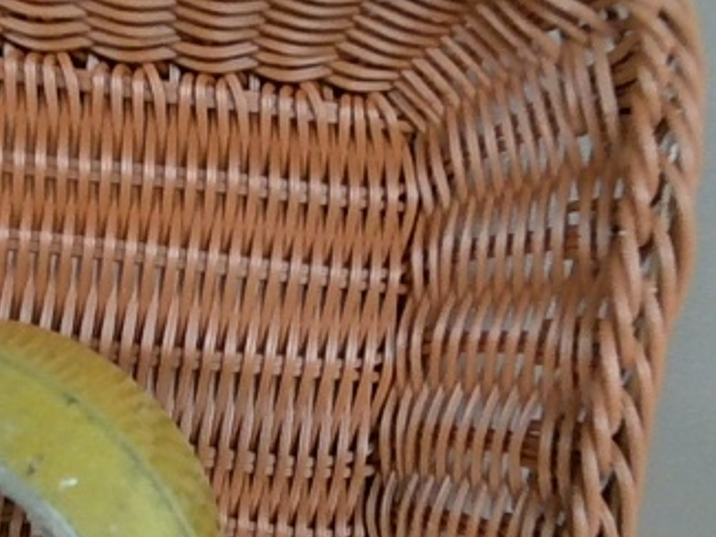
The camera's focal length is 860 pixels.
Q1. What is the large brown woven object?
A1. A wicker basket

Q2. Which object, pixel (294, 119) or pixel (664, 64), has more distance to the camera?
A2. Pixel (294, 119).

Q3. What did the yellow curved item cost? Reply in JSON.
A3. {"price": null, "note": "can't tell from the photo"}

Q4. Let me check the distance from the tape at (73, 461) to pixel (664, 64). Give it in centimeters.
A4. 13.0 cm.

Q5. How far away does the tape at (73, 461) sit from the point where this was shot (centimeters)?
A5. 11.2 cm.

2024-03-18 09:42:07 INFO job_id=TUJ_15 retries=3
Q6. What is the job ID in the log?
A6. TUJ_15

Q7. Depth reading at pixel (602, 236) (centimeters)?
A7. 17.8 cm.

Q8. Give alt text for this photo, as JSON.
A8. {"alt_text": "Close-up of a brown wicker basket with part of a yellow ring-shaped object inside"}

